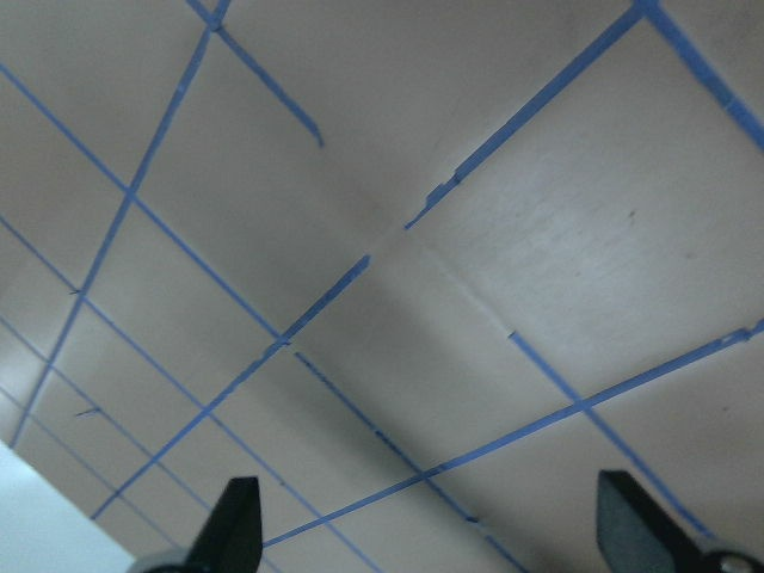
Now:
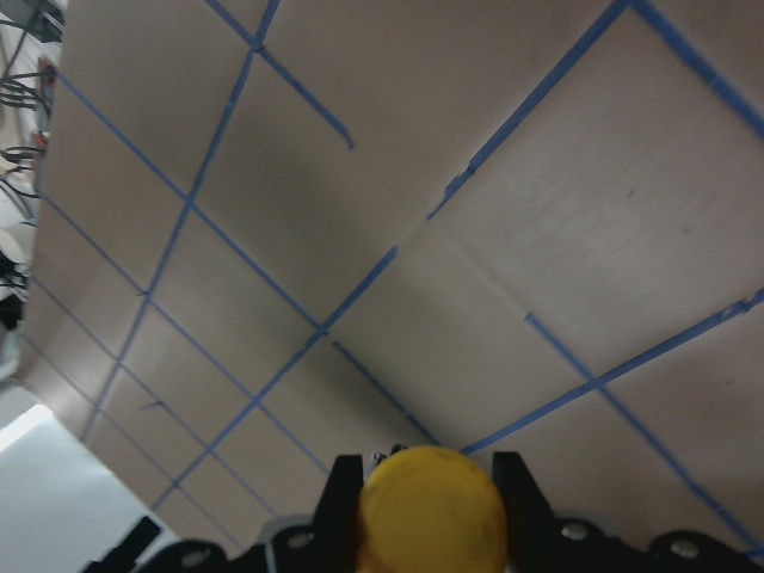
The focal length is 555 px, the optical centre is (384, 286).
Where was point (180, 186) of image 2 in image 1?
[120, 176]
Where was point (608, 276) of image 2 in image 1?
[601, 297]
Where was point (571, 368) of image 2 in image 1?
[556, 389]
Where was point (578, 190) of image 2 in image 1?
[576, 206]
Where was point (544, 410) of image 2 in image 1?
[522, 430]
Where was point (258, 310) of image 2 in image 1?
[210, 317]
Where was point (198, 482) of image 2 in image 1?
[141, 491]
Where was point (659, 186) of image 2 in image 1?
[665, 207]
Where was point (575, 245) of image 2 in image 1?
[568, 264]
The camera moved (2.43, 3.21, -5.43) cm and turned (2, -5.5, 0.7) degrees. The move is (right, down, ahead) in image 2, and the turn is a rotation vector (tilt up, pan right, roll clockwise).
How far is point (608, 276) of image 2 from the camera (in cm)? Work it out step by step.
In image 1: (601, 297)
Lens distortion: small
Without the rotation = (601, 297) rotated by (-2, 5.5, -0.7) degrees = (666, 314)
Disparity in x = 666 - 608 = 58 px
Pixels from centre = 666 - 384 = 282 px
Depth = (focal length * move right - pixels from centre * move ahead) / disparity = (555 * 2.43 - 282 * (-5.43)) / 58 = (1348.65 - (-1531.26)) / 58 = 2879.91 / 58 = 49.7 cm
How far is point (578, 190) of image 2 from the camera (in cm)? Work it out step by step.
In image 1: (576, 206)
Lens distortion: small
Without the rotation = (576, 206) rotated by (-2, 5.5, -0.7) degrees = (636, 220)
Disparity in x = 636 - 578 = 58 px
Pixels from centre = 636 - 384 = 252 px
Depth = (focal length * move right - pixels from centre * move ahead) / disparity = (555 * 2.43 - 252 * (-5.43)) / 58 = (1348.65 - (-1368.36)) / 58 = 2717.01 / 58 = 46.8 cm
